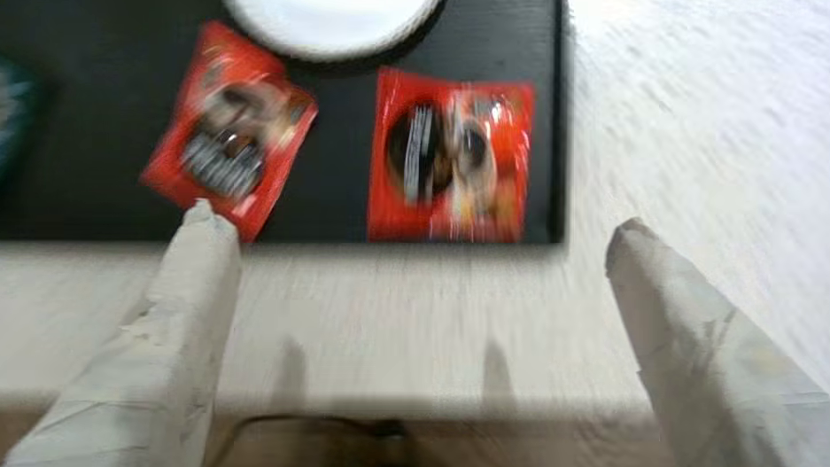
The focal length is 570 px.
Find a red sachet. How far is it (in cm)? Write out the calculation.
Pixel: (228, 148)
Opposite edges: (177, 108), (293, 159)
Apparent span = √((293 - 177)² + (159 - 108)²) = 127 px
Physical span ≈ 6.1 cm
Depth = focal length × physical span / apparent span = 570 × 6.1 / 127 = 27.4 cm
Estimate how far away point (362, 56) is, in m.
0.254
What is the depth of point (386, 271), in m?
0.270
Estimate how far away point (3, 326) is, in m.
0.314
